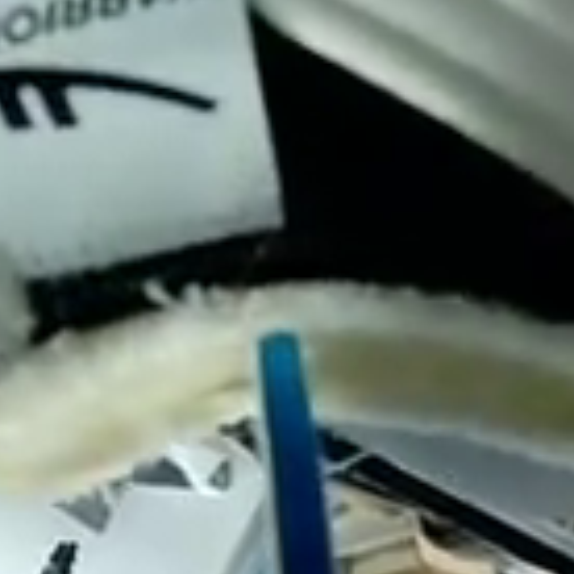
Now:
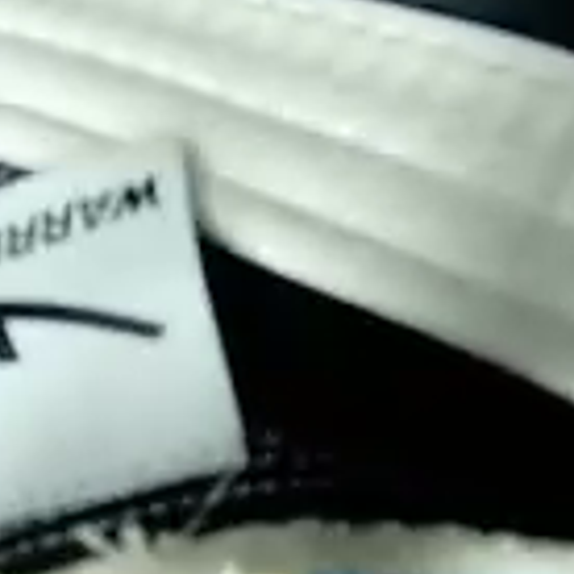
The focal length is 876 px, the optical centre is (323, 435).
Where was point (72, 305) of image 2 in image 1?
[129, 76]
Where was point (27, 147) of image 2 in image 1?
out of view
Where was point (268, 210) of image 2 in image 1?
out of view
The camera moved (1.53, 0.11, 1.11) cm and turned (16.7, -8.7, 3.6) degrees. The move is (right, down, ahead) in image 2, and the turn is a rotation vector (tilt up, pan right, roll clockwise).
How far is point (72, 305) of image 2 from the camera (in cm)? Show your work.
Match in image 1: (129, 76)
Lens distortion: too large to triangulate
Depth ≈ 8.2 cm
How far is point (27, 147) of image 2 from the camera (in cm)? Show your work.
Match in image 1: out of view, so can't triangulate
Depth ≈ 8.8 cm
